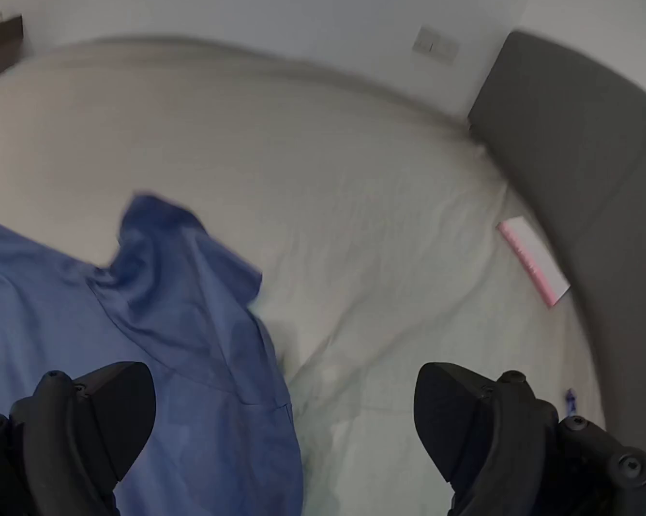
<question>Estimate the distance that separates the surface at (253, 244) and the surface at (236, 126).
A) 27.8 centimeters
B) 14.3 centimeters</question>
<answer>A</answer>
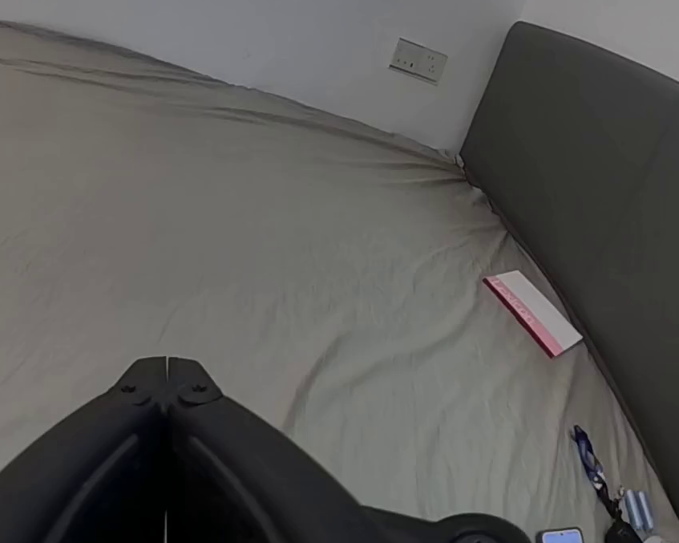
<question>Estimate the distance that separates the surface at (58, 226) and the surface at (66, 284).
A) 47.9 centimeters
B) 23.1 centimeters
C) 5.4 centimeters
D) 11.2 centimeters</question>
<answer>D</answer>
